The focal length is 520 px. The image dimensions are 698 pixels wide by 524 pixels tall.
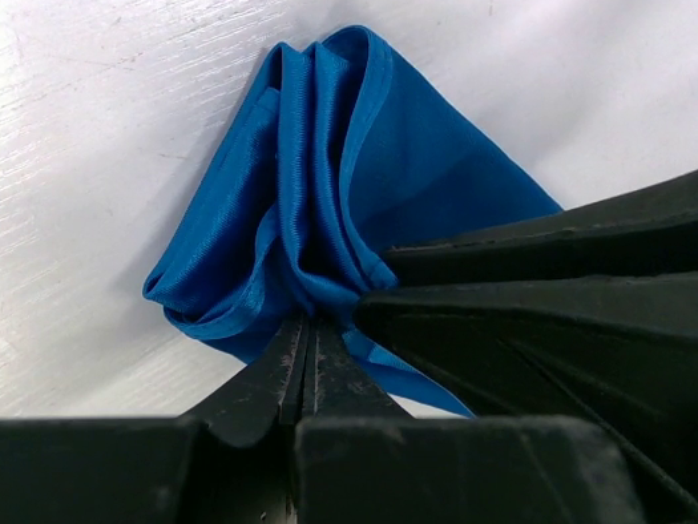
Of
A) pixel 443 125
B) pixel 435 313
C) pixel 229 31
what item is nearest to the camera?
pixel 435 313

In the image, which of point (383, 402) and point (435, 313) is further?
point (435, 313)

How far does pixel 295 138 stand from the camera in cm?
13.4

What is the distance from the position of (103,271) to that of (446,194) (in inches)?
4.34

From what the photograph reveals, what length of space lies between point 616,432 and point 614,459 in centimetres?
7.9

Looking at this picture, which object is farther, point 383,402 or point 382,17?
point 382,17

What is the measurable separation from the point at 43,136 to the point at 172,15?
4.4 centimetres

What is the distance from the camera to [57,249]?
13.6 centimetres

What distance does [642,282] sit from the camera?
94 mm

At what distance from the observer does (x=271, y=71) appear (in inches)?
5.59

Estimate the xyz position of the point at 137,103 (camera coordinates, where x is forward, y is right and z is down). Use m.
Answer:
(0.132, -0.054, -0.041)

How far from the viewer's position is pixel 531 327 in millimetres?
103

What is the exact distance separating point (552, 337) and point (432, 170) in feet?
0.275

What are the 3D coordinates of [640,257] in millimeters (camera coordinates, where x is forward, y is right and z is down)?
(107, 59, -1)

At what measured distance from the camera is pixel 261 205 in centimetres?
14.2

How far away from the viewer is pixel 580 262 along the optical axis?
0.372ft

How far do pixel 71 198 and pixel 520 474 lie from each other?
134 millimetres

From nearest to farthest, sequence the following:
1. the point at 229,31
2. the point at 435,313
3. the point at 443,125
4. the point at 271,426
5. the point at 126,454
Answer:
the point at 126,454 < the point at 271,426 < the point at 435,313 < the point at 229,31 < the point at 443,125

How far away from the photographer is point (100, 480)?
3.1 centimetres

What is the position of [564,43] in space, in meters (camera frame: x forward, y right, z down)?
(0.192, 0.079, -0.080)

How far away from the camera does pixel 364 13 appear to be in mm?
152

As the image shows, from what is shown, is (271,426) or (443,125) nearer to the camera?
(271,426)

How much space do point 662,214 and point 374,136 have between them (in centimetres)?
7.8
